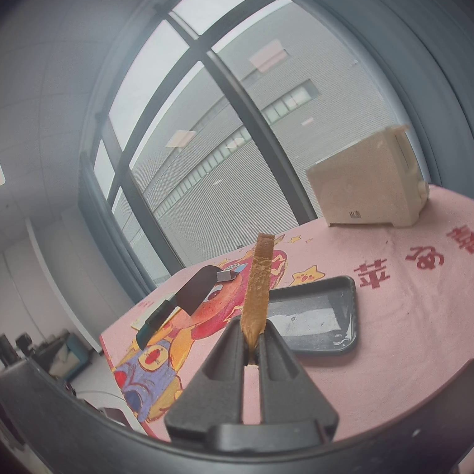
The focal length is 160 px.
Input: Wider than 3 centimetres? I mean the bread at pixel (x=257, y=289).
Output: No
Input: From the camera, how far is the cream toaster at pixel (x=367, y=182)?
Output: 23.6 centimetres
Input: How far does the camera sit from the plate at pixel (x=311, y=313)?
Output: 18.0 centimetres
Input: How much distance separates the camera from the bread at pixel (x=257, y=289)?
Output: 8.0 centimetres
